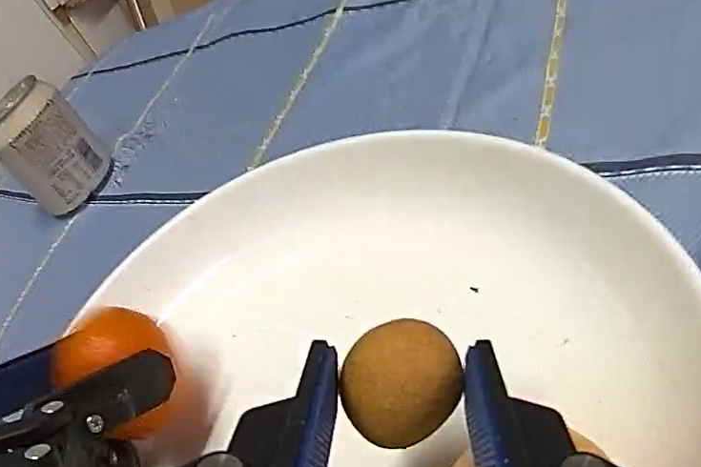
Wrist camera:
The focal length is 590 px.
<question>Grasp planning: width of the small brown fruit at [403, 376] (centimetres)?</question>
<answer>2.7 centimeters</answer>
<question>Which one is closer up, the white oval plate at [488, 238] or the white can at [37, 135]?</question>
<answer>The white oval plate</answer>
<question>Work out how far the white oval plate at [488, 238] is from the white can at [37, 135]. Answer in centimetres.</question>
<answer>30.4 centimeters</answer>
